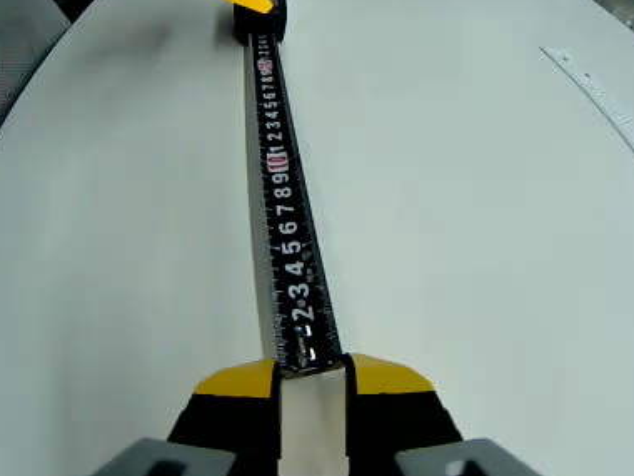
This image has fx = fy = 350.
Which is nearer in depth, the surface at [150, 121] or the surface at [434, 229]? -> The surface at [434, 229].
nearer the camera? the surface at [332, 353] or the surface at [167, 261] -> The surface at [332, 353] is closer.
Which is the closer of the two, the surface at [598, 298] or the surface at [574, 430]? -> The surface at [574, 430] is closest.
